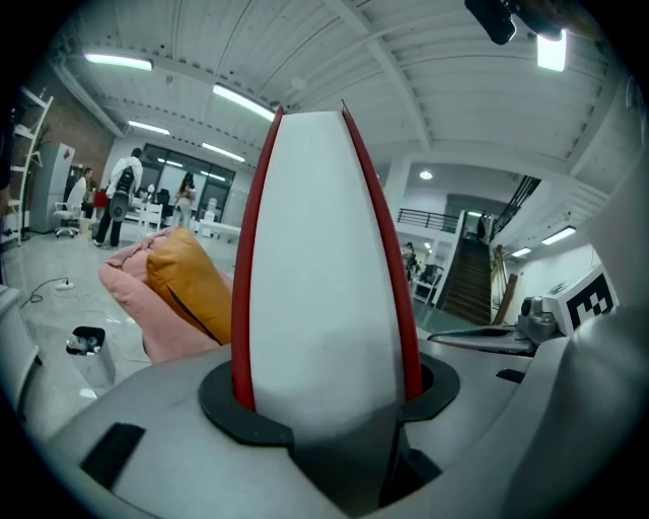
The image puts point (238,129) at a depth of 7 ft.
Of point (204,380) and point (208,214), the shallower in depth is point (204,380).
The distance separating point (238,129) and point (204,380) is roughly 12 ft.
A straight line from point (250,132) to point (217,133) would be 3 ft long.
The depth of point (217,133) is 7 ft.
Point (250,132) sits 7 ft from the camera.
